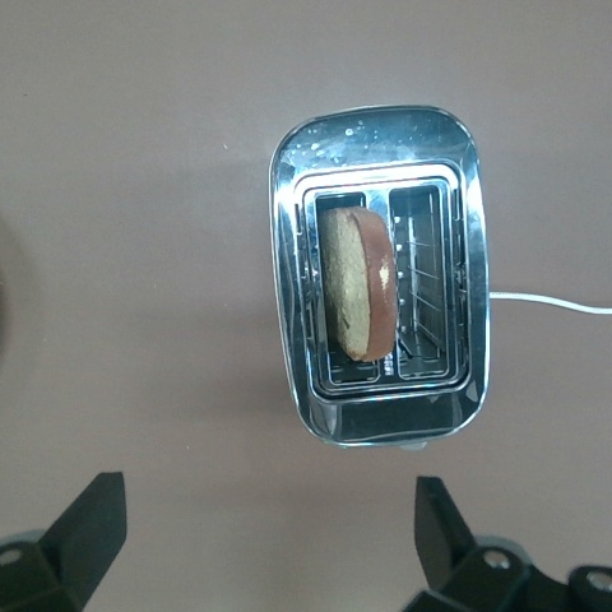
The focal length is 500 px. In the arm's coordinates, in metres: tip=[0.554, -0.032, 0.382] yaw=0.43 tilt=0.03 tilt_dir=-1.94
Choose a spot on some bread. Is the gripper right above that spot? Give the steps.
Bread: pixel (353, 239)
Where the gripper would land: (296, 350)
Error right in the image ≈ 0.040 m
Error up in the image ≈ 0.082 m
Image right, in the arm's axes = (cos(yaw), sin(yaw)) = (cos(0.43), sin(0.43)) = (0.909, 0.417)
Image up, in the arm's axes = (-sin(yaw), cos(yaw)) = (-0.417, 0.909)
Move = error right × image right + error up × image up = 0.040 × (0.909, 0.417) + 0.082 × (-0.417, 0.909) = (0.002, 0.091) m
Goal = tip + move = (0.554, -0.032) + (0.002, 0.091) = (0.556, 0.059) m
Length of the move = √(0.002² + 0.091²) = 0.091 m
Lined up (within 0.02 m)? 0.091 ≥ 0.02, so no
